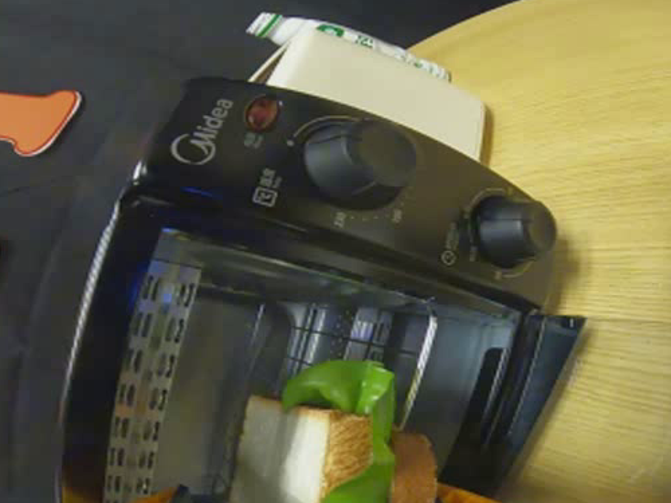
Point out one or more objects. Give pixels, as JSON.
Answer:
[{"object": "wooden table", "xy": [638, 112]}, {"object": "black toaster oven", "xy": [234, 133]}, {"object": "cream box", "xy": [388, 83]}]

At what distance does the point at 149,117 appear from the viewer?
18.10 inches

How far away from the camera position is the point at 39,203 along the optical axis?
0.370 meters

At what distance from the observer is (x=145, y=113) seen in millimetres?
456

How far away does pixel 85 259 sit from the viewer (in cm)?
42.0

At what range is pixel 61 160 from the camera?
385 mm

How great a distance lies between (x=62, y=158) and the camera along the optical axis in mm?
387
